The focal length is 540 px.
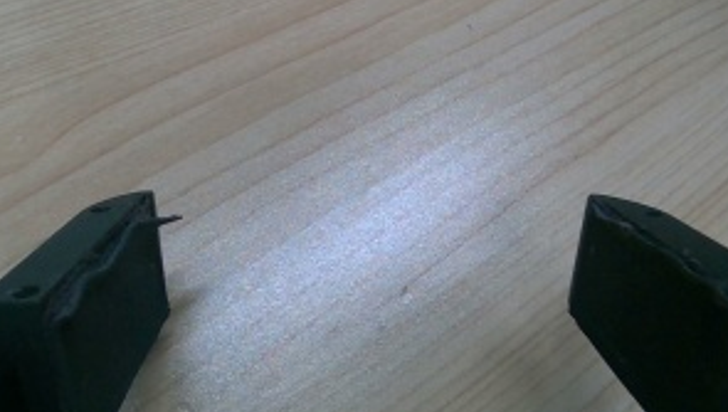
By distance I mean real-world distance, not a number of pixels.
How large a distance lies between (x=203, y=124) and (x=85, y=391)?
0.244 feet

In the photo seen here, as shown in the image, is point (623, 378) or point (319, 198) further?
point (319, 198)

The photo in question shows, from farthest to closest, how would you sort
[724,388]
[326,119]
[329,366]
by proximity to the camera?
[326,119] → [329,366] → [724,388]

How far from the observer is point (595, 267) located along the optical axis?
9.4 centimetres

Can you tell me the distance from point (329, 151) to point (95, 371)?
0.075 meters

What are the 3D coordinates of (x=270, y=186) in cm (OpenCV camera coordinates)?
(-2.2, -0.4, 12.2)

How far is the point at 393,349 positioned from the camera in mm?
108

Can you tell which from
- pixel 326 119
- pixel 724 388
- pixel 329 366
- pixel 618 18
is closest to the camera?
pixel 724 388

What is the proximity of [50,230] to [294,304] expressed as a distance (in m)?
0.054

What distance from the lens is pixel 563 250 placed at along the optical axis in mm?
127

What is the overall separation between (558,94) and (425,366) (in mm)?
86

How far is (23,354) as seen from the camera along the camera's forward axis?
61mm

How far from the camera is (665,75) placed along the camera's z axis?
161 millimetres

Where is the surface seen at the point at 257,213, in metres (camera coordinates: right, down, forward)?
(-0.024, 0.002, 0.118)

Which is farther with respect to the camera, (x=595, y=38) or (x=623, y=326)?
(x=595, y=38)

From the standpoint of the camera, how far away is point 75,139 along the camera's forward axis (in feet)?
0.390

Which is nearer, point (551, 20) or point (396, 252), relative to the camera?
point (396, 252)

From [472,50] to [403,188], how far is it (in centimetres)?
5.1

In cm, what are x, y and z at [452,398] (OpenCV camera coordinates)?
(1.7, 3.8, 10.5)

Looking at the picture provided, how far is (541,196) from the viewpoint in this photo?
133 mm

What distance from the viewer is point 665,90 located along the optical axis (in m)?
0.158

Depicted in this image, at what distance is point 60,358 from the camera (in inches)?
2.43

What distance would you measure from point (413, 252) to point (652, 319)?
0.166 ft
